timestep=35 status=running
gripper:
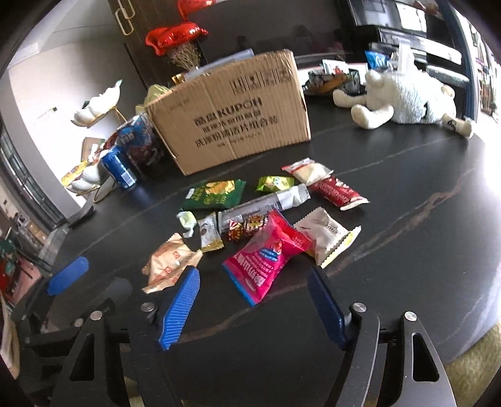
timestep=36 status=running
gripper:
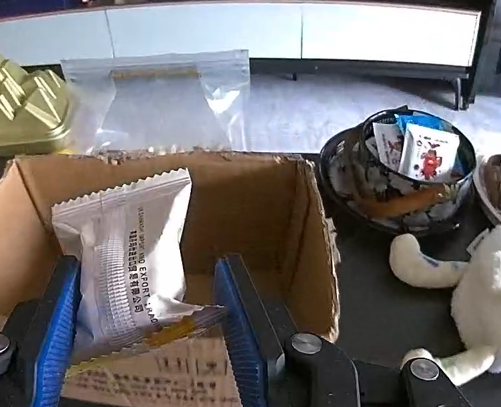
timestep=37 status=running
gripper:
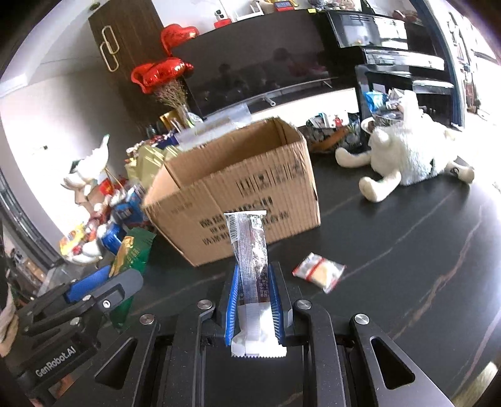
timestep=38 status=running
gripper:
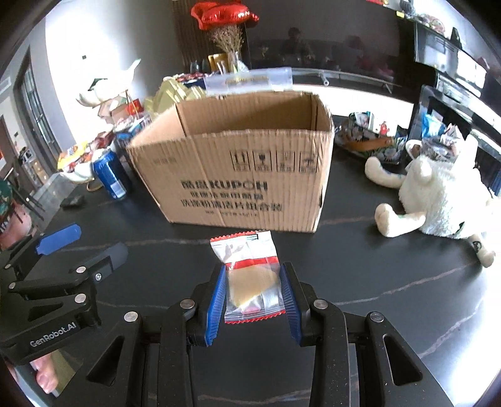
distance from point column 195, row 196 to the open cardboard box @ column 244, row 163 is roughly 8.8cm
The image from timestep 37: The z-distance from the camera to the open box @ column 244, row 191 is 23.6cm.
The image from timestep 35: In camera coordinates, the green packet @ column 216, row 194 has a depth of 25.5cm.
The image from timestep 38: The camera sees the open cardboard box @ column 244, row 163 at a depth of 18.2cm.
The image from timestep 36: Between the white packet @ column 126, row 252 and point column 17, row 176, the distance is 24.7cm.
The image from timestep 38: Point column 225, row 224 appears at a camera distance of 27.8cm.
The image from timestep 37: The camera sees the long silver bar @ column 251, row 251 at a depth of 12.4cm.
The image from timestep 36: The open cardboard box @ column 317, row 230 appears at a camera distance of 26.6cm.
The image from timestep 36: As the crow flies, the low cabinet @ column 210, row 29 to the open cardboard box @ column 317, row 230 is 113.9cm.
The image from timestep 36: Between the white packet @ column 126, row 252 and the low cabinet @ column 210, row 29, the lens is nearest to the white packet.
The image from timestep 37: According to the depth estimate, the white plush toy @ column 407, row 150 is 24.3cm from the camera.
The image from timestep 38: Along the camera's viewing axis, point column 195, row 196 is 23.5cm out.
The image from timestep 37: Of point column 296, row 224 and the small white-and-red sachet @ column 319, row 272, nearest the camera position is the small white-and-red sachet @ column 319, row 272.
